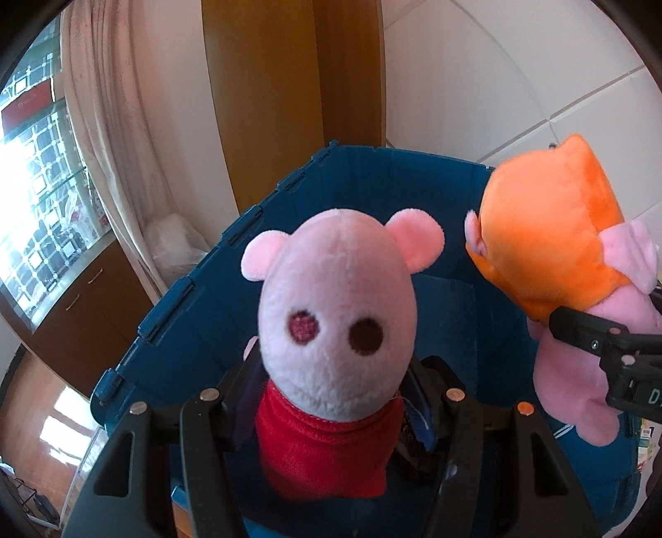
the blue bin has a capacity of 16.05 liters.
**Question:** Camera-to-surface at (224, 244) range (cm)?
**Answer:** 22.1 cm

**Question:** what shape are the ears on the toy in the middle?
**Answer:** they're round.

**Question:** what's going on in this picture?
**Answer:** black grippers are holding two plush toys, a pink one with a red body over a blue bin and an orange and pink one off to the right.

**Question:** From this vantage point, how far off is the blue bin located at (199, 315) (cm)?
**Answer:** 19.5 cm

**Question:** Depth to the surface at (507, 130), please. In cm, please.
**Answer:** 43.0 cm

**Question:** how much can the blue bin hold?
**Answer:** it can hold 16.05 liters.

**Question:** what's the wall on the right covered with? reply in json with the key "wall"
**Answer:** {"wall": "white tiles"}

**Question:** I need to know which of the surface at (451, 95) and the surface at (187, 292) is farther from the camera.
**Answer:** the surface at (451, 95)

